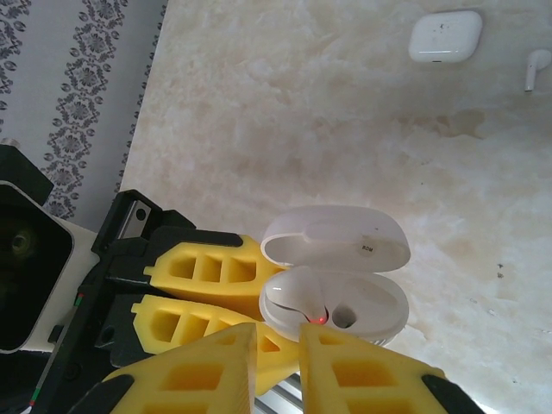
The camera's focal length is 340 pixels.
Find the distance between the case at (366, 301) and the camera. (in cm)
~10 cm
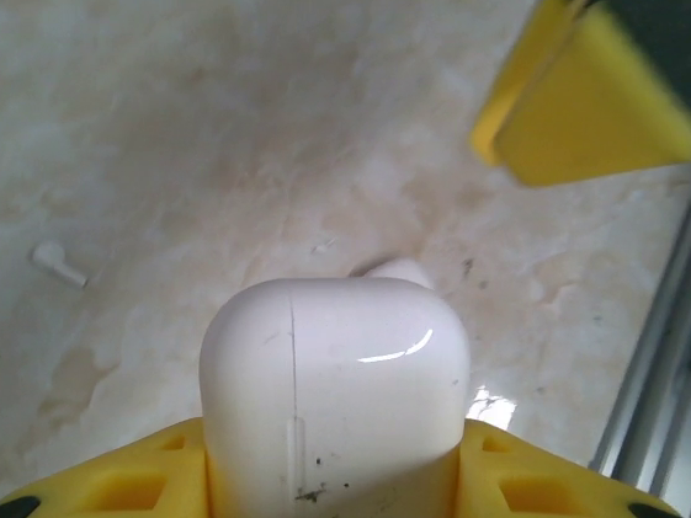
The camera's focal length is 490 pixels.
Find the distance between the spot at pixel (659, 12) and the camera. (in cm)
~9 cm
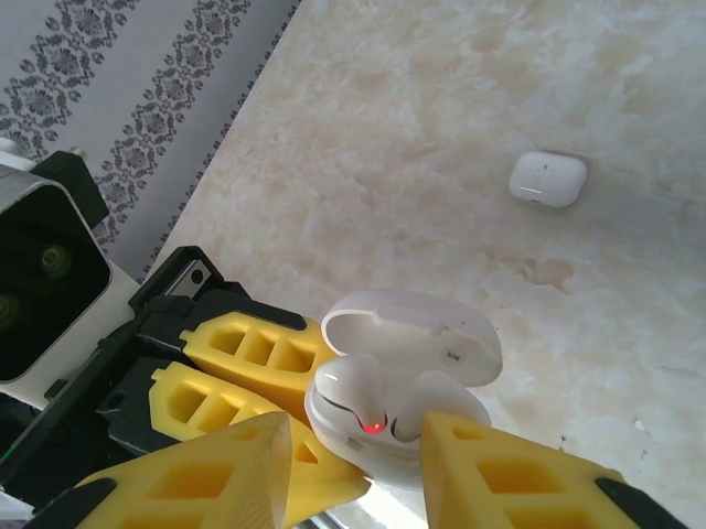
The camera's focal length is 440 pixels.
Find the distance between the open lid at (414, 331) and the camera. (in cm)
~10 cm
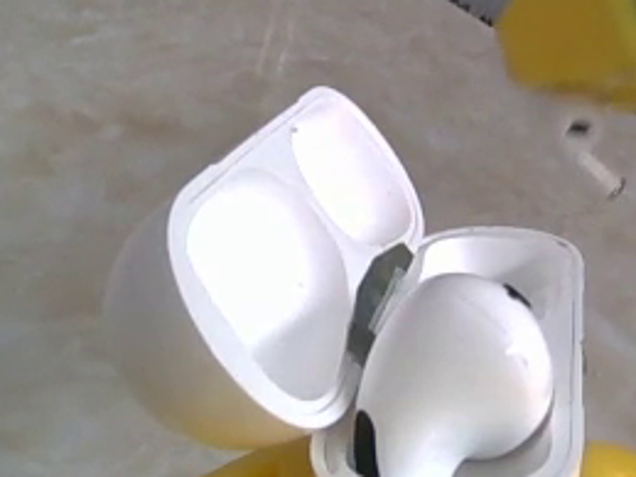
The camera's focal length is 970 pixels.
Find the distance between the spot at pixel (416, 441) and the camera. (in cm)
~7 cm
